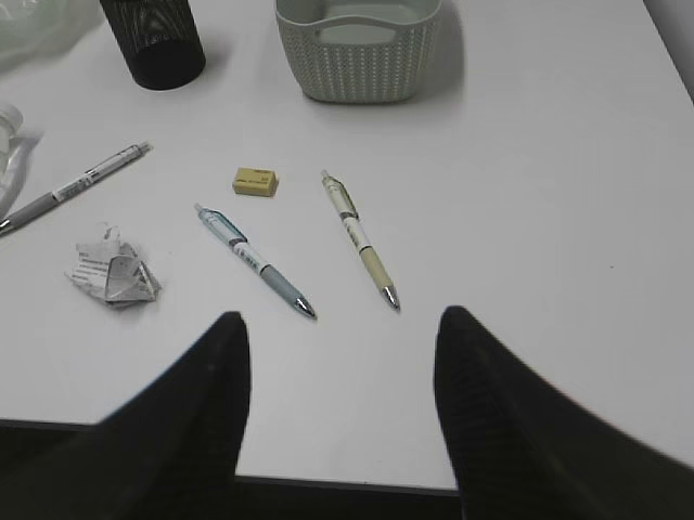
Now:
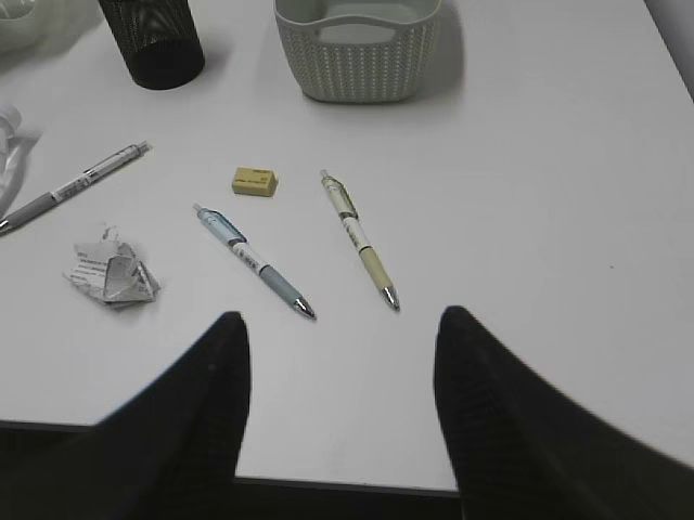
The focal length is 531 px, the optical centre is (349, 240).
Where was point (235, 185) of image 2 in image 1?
[236, 185]
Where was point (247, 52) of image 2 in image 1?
[248, 52]
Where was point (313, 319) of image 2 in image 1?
[314, 318]
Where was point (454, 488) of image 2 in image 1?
[454, 487]
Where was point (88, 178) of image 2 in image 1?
[89, 178]
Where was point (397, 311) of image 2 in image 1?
[397, 310]
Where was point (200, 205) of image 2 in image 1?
[201, 205]
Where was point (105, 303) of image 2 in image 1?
[107, 303]
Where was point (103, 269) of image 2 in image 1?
[105, 269]
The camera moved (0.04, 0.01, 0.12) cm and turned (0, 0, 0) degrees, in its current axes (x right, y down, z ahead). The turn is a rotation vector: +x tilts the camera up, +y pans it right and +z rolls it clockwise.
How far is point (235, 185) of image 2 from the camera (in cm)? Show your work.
Match in image 1: (236, 185)
Lens distortion: small
Corrected for the turn = (236, 185) rotated by (0, 0, 0) degrees = (236, 185)
Disparity in x = 236 - 235 = 1 px, too small to triangulate
Depth ~ 44.3 cm
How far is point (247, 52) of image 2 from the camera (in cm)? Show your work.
Match in image 1: (248, 52)
Lens distortion: small
Corrected for the turn = (248, 52) rotated by (0, 0, 0) degrees = (248, 52)
Disparity in x = 248 - 247 = 1 px, too small to triangulate
Depth ~ 57.3 cm
